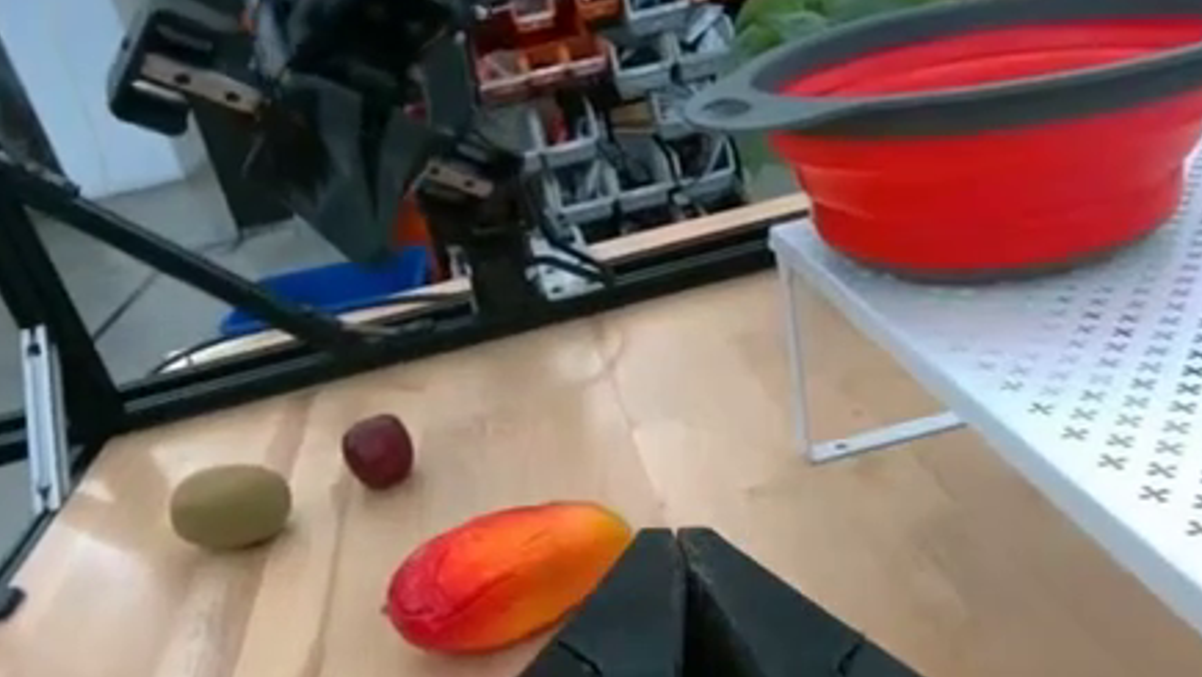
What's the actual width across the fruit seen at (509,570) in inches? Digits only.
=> 2.3
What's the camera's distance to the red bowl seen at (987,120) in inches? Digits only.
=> 11.0
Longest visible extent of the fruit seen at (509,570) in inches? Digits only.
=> 4.6
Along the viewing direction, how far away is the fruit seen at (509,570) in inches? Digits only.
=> 16.0
